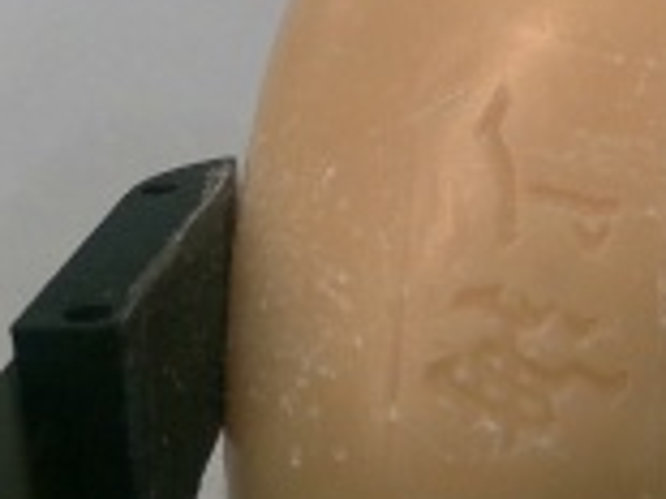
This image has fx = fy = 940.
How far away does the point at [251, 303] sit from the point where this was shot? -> 90mm.
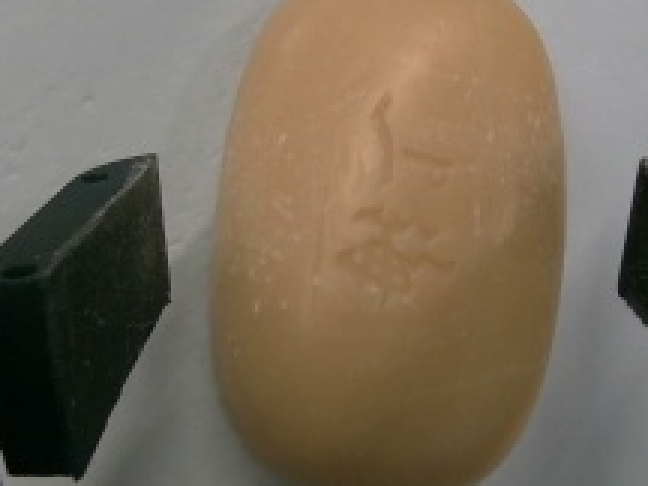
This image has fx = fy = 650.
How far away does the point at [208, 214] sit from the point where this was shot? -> 127mm.
